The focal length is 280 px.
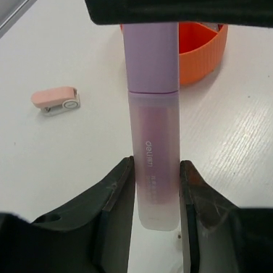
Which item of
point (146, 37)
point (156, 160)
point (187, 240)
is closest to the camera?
point (187, 240)

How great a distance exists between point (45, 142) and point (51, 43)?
0.191 meters

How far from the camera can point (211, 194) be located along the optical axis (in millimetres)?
93

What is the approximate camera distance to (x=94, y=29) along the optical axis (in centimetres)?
51.4

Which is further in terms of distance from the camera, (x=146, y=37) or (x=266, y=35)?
(x=266, y=35)

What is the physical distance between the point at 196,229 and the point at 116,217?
4.0 centimetres

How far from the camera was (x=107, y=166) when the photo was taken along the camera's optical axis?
0.416 m

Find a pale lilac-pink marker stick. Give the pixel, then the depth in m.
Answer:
(151, 138), 0.134 m

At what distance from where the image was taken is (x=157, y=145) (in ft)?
0.443

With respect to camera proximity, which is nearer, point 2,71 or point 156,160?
point 156,160

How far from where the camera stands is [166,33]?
11.6cm

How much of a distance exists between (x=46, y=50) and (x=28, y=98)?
0.096 metres

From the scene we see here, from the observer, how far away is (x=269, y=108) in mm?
388

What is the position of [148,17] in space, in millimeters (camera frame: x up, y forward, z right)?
(30, 70, 3)

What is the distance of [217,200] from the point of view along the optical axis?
0.286 ft

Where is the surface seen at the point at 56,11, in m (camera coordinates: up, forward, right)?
(0.238, 0.552, -0.150)

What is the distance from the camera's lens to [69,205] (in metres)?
0.090

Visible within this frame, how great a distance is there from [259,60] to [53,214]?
42.3cm
